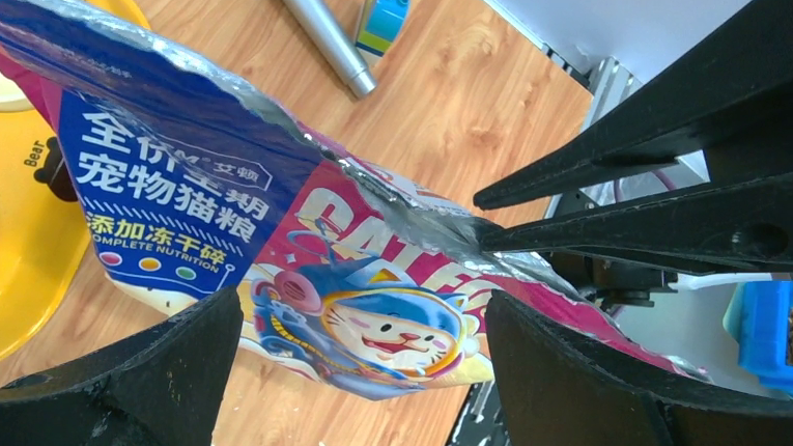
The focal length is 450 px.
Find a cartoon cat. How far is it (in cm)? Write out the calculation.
Position in the image: (347, 318)
Edge pixels: (259, 278), (457, 365)
Span in pixels = sqrt((457 - 259)^2 + (365 - 278)^2) = 216 px
True span: about 12.1 cm
Distance = focal length * true span / span in pixels = 450 * 12.1 / 216 = 25.2 cm
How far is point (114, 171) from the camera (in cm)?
19.9
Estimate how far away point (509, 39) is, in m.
0.560
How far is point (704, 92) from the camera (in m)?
0.101
